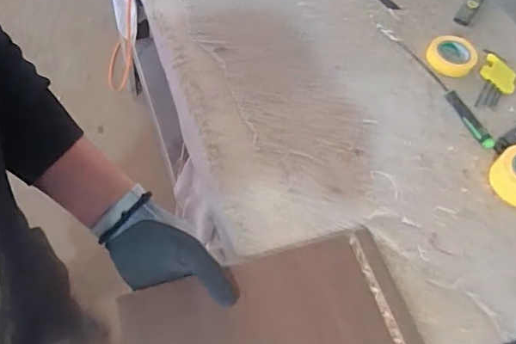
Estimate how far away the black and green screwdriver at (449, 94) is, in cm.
69.9
